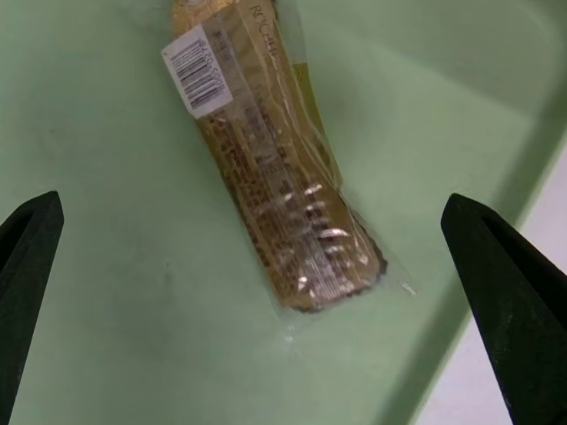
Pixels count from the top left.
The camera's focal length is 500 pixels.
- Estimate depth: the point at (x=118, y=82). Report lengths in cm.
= 17.8
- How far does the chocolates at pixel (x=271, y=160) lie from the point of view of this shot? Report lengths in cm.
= 15.9
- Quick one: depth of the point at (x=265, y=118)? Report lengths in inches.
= 6.1
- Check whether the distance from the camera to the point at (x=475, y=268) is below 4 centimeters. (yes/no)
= No
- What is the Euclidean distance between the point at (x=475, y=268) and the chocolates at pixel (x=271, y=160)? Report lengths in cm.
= 7.1
